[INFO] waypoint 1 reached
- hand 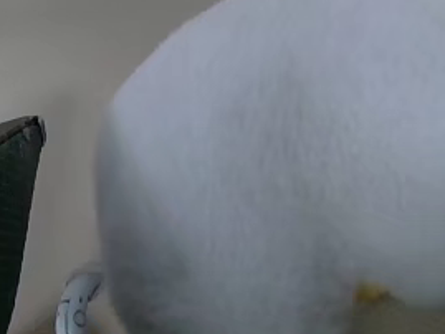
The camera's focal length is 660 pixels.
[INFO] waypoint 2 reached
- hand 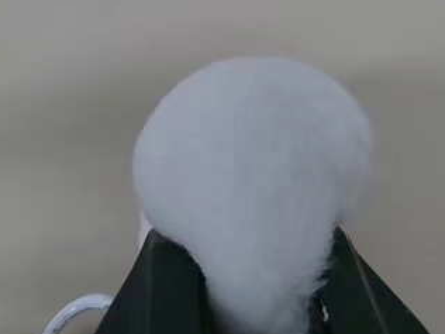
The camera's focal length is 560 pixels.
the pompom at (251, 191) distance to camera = 0.069 m.
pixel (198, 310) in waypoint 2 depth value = 0.062 m.
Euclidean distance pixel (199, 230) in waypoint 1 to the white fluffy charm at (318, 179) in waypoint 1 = 0.015 m.
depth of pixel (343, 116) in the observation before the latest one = 0.073 m.
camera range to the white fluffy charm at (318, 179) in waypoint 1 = 0.073 m.
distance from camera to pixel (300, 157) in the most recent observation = 0.072 m.
